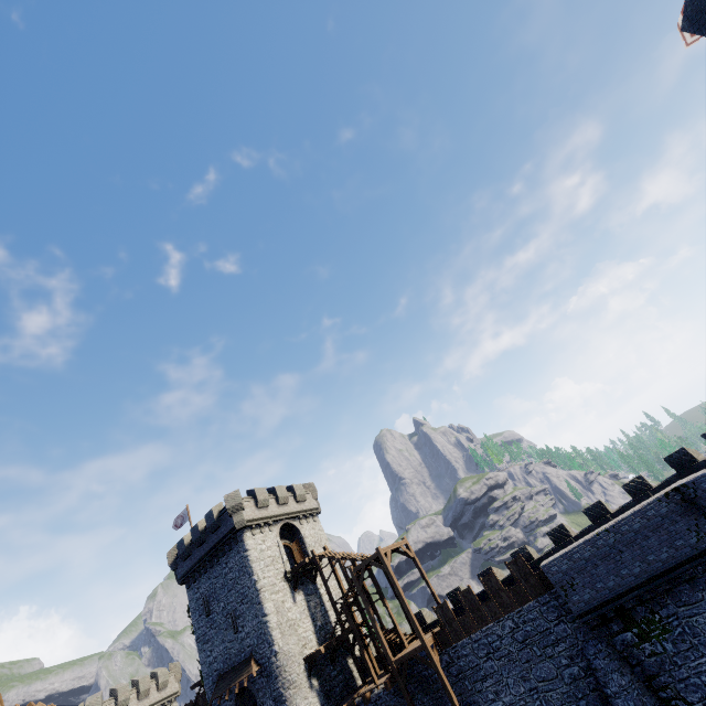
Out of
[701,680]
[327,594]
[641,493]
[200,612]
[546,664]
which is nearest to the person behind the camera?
[701,680]

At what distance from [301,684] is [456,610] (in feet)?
39.5

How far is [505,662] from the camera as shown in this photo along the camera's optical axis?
2055 centimetres

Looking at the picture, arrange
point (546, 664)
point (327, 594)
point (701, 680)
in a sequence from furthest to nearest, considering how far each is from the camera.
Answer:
point (327, 594), point (546, 664), point (701, 680)

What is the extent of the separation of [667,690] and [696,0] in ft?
88.0

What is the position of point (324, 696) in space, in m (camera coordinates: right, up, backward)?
(-2.03, -24.76, -25.44)

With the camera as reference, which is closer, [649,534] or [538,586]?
[649,534]

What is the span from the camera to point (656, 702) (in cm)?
1644

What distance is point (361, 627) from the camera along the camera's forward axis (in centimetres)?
2973

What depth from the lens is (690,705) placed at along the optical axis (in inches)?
636

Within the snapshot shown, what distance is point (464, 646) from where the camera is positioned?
2194cm

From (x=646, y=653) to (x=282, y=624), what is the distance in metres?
23.0

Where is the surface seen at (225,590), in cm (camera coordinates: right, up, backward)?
(-1092, -2038, -3027)

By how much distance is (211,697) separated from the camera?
2762 centimetres

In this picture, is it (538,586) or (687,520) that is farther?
(538,586)

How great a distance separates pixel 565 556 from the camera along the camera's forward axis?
19.6 meters

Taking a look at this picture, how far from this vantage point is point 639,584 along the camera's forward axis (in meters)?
17.6

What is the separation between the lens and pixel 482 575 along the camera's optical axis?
2556cm

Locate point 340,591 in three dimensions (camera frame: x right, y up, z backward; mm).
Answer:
(-1194, -22475, -33219)

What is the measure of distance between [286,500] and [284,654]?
12.2m

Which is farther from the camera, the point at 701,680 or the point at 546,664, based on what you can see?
the point at 546,664

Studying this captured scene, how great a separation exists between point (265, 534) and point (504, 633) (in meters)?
20.2

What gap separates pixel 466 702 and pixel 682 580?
14168 mm
